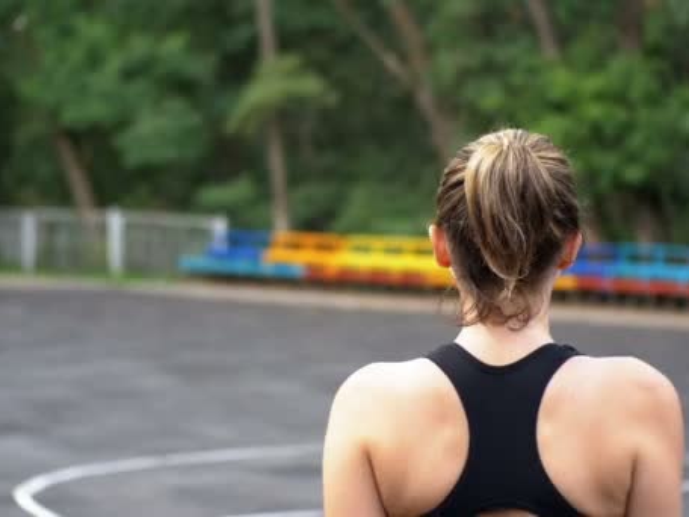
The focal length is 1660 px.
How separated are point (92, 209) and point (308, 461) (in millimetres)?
28431

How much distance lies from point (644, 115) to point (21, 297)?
1166 centimetres

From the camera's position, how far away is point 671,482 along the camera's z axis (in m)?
2.29

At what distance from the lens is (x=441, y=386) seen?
2304mm

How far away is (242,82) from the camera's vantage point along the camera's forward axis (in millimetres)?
40674

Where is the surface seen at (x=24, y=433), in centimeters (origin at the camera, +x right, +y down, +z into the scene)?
(-258, 141, 1338)

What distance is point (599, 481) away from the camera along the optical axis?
7.57 feet

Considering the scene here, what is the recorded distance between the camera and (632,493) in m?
2.32

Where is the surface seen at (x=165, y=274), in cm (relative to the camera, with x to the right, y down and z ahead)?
(-384, 34, 3564)

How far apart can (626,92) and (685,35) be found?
6.65ft

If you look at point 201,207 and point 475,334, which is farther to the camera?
point 201,207

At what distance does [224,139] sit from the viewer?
1627 inches

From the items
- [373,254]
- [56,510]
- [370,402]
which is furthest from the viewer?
[373,254]

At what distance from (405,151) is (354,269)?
858cm

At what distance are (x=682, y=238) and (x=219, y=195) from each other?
33.4ft

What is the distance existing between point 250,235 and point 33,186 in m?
9.88

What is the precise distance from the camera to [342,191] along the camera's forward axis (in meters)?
38.1

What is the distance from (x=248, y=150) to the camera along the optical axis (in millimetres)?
41425

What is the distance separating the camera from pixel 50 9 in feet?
125

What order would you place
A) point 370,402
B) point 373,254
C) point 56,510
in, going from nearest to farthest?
1. point 370,402
2. point 56,510
3. point 373,254

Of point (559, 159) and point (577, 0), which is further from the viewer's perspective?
point (577, 0)

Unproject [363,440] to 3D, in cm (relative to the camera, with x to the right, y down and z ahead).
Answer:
(3, 25, 228)
